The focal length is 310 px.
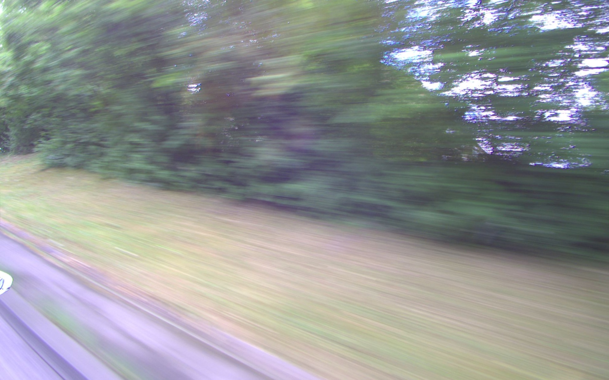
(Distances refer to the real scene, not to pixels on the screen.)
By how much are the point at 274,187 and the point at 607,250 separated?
4707 mm

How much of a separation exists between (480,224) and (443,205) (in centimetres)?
121

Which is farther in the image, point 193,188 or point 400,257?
point 193,188

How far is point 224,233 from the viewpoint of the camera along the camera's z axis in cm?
513

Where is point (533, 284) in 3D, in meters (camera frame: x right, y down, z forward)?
(2.43, 0.88, 3.34)

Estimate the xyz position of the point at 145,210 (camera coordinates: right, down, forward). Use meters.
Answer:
(-3.43, 0.24, 6.71)

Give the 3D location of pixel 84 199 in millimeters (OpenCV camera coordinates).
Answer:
(-5754, 23, 8146)

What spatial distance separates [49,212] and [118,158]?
236 cm

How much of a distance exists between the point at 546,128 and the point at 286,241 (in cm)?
360

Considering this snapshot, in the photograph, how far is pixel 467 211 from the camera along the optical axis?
12.0ft

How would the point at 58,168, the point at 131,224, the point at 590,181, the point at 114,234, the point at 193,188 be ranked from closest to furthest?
1. the point at 590,181
2. the point at 114,234
3. the point at 131,224
4. the point at 193,188
5. the point at 58,168

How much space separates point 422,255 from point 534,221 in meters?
1.46

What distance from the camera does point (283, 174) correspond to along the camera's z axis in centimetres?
639

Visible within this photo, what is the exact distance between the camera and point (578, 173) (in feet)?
11.8

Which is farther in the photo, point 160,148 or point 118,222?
point 160,148

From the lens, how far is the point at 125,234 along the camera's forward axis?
5524 mm

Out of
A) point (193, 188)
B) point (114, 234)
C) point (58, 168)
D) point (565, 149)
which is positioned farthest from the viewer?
point (58, 168)

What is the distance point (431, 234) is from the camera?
172 inches

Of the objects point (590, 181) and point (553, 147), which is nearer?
point (553, 147)

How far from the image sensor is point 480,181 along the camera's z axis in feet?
14.2

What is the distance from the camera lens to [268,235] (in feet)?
16.3

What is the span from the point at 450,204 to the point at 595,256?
159cm

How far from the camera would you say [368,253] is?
4.20 m
